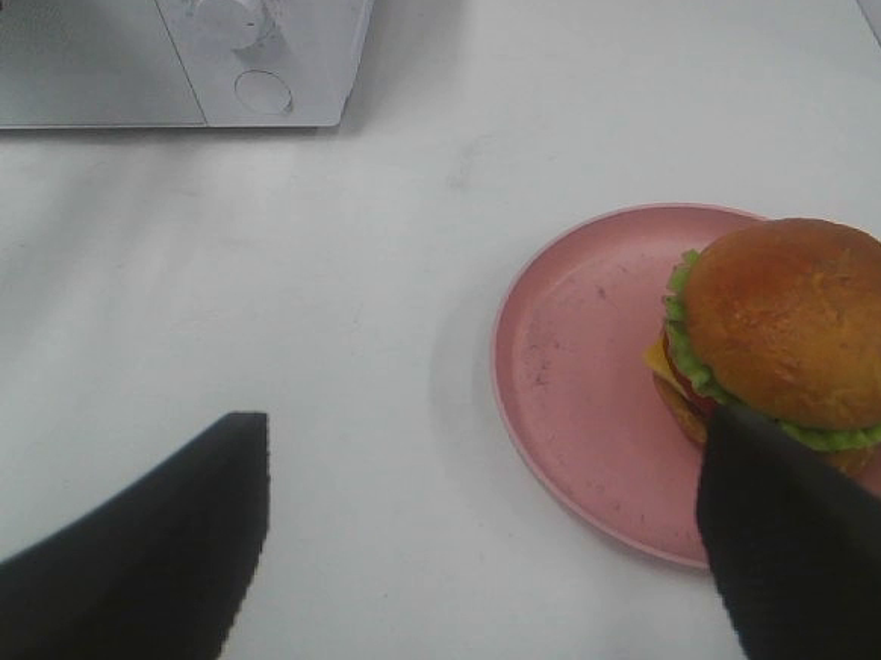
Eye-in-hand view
How much further along its pointing direction must the tool tip go to reach the level of the burger @ (804,326)? In inches, please.
Answer:
Something like 6.2 inches.
Operator question: is the burger @ (804,326) on the right of the gripper?
Answer:
Yes.
How far away along the pointing direction is the pink plate @ (585,373) from the gripper fingertips? In inches, please.
Answer:
That'd be 9.7 inches.
You're trying to reach the pink plate @ (585,373). Move left or right?
Answer:
The answer is right.
